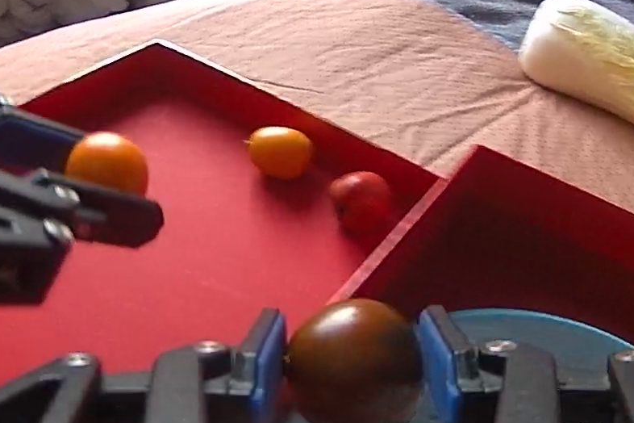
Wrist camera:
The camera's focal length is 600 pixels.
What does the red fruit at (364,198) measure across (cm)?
It's about 3.2 centimetres across.
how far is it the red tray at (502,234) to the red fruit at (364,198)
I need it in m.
It's about 0.078 metres.
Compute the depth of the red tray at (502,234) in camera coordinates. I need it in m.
I'd say 0.317 metres.
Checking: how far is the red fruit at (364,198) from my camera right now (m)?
Estimated at 0.328 metres.
